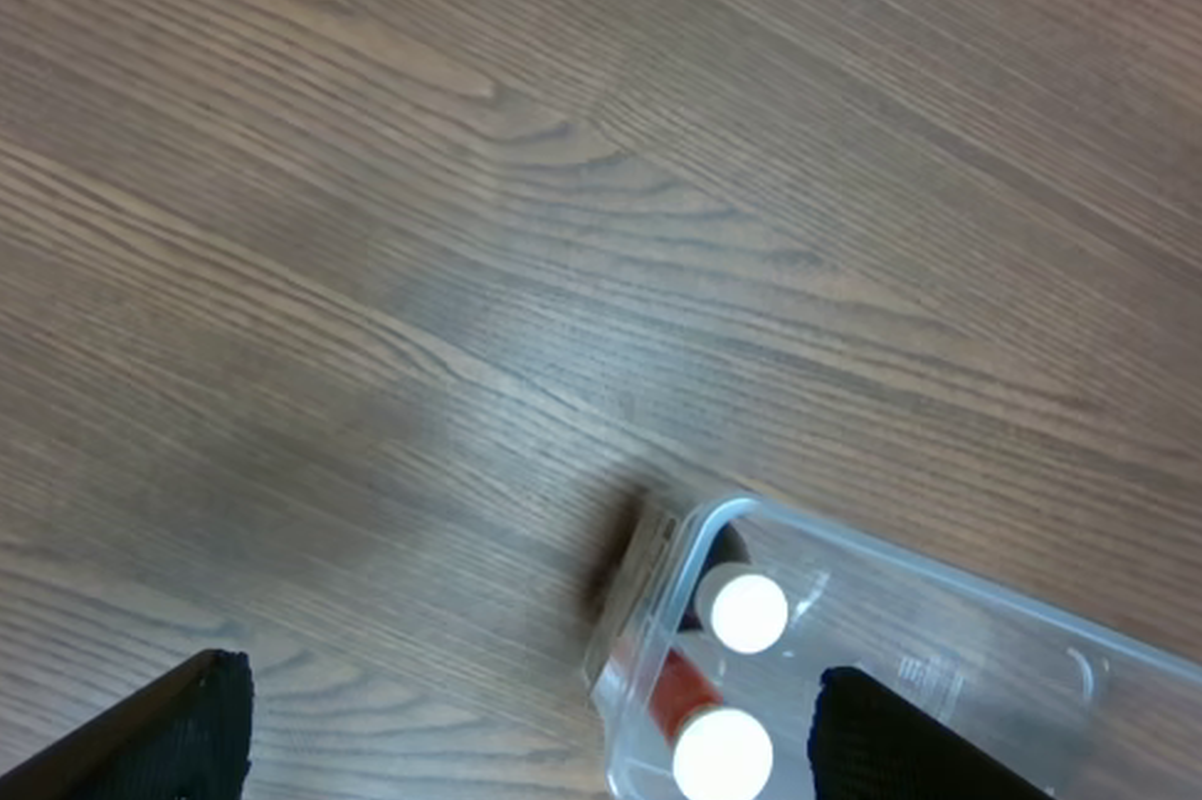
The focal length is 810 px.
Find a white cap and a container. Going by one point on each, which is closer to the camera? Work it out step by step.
White cap: at (726, 744), depth ≈ 27.0 cm
Container: at (1163, 746), depth ≈ 46.4 cm
Compare the depths: 27.0 < 46.4
Answer: white cap
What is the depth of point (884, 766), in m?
0.078
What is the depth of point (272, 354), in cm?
37.3
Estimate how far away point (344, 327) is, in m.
0.377
